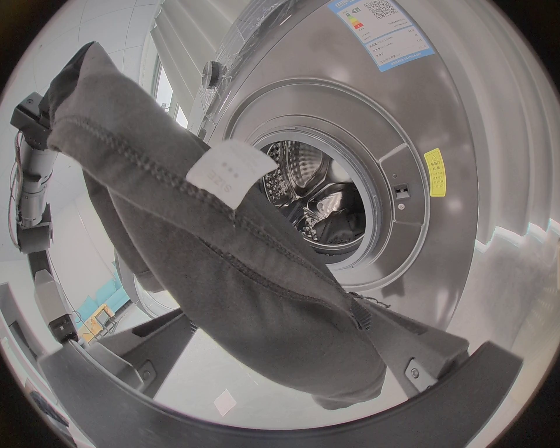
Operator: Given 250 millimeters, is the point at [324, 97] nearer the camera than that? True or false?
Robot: true
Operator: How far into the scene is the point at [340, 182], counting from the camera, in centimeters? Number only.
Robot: 49.9
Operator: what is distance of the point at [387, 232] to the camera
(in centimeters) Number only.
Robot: 19.9
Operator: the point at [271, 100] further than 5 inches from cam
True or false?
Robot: true
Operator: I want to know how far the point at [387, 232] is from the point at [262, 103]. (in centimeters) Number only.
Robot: 27.9
